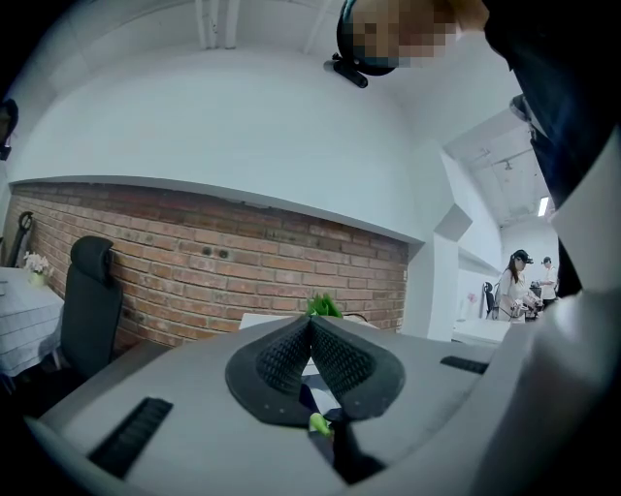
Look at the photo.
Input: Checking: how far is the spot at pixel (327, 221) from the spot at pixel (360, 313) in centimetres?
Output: 50.9
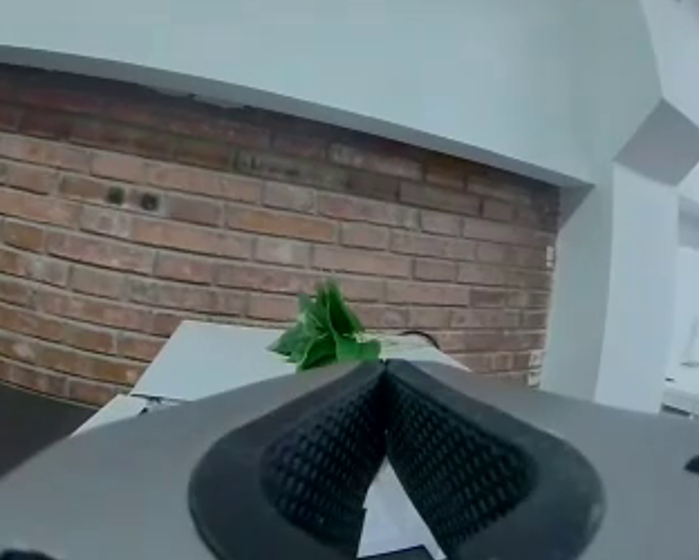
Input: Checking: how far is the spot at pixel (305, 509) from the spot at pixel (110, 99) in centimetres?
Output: 79.5
